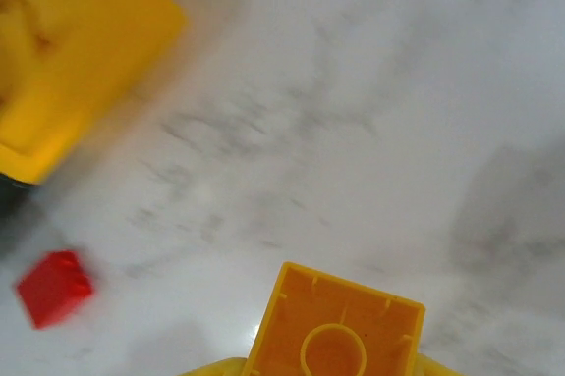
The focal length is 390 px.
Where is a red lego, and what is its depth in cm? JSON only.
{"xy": [57, 284], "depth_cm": 21.3}
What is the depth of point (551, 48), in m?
0.139
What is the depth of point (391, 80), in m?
0.160
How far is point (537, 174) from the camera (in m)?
0.143
